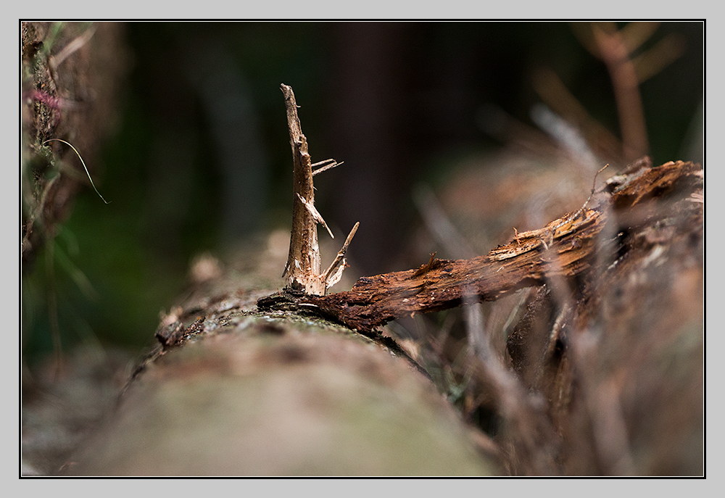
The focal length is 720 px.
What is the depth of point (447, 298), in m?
0.396
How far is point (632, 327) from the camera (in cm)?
34.5
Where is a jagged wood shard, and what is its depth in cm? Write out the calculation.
Pixel: (307, 214)
Edge pixels: (290, 87), (315, 294)
Apparent size = √((315 - 290)² + (294 - 87)²) = 209 px
Physical size ≈ 11.8 cm
Depth = focal length · physical size / apparent size = 720 · 11.8 / 209 = 40.7 cm
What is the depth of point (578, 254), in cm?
38.0
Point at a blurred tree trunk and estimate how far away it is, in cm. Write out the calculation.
Pixel: (277, 395)
Edge pixels: (132, 380), (487, 438)
Apparent size = √((487 - 132)² + (438 - 380)²) = 360 px
Physical size ≈ 16.7 cm
Depth = focal length · physical size / apparent size = 720 · 16.7 / 360 = 33.4 cm
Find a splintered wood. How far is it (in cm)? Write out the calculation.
Pixel: (508, 259)
Edge pixels: (262, 306), (700, 186)
Apparent size = √((700 - 262)² + (306 - 186)²) = 454 px
Physical size ≈ 24.7 cm
Depth = focal length · physical size / apparent size = 720 · 24.7 / 454 = 39.2 cm
